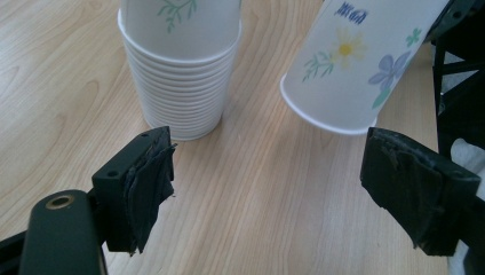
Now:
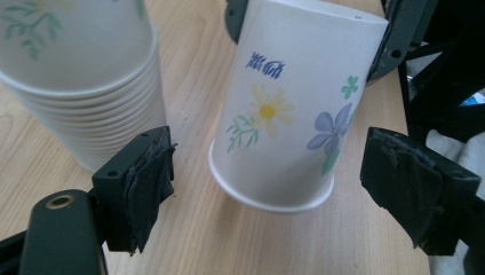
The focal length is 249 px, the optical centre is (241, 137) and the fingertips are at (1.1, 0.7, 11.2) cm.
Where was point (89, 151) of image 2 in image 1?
[166, 113]
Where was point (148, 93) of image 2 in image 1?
[224, 73]
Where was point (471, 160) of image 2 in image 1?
out of view
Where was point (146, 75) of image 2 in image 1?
[227, 58]
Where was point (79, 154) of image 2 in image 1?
[155, 113]
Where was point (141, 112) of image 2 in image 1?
[216, 87]
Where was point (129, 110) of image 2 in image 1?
[209, 83]
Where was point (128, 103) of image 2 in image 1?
[210, 77]
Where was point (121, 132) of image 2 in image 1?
[197, 101]
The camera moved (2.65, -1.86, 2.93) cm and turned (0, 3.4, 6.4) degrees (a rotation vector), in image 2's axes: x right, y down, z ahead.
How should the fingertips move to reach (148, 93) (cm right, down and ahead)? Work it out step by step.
Same point in image 1: (224, 73)
Lens distortion: small
Corrected for the turn = (224, 73) rotated by (0, -3.4, -6.4) degrees = (202, 76)
Parallax in x = 202 − 148 = 54 px
Pixels from centre = 202 − 241 = -39 px
Depth = (focal length × move right − pixels from centre × move ahead) ÷ parallax = (249 × 2.65 − (-39) × 2.93) ÷ 54 = (659.85 − (-114.27)) ÷ 54 = 774.12 ÷ 54 = 14.3 cm
Right of the camera = (x − centre x) × depth ÷ focal length = (148 − 241) × 14.3 ÷ 249 = -5.3 cm
Down from the camera = (y − centre y) × depth ÷ focal length = (93 − 137) × 14.3 ÷ 249 = -2.5 cm
From the fingertips = (right, down, depth) − fingertips = (-5.3, -2.5, 14.3) − (1.1, 0.7, 11.2) = (-6.4, -3.2, 3.1) cm
If I closed now, would that point be between the fingertips? no
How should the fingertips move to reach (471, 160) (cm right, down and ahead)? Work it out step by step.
Same point in image 1: out of view, so can't triangulate
Depth by eye ≈ 24.2 cm
Right of the camera ≈ 22.7 cm
Down from the camera ≈ 2.4 cm
From the fingertips = (right, down, depth) − fingertips = (22.7, 2.4, 24.2) − (1.1, 0.7, 11.2) = (21.6, 1.7, 13.0) cm
If I closed now, would that point be between the fingertips? no
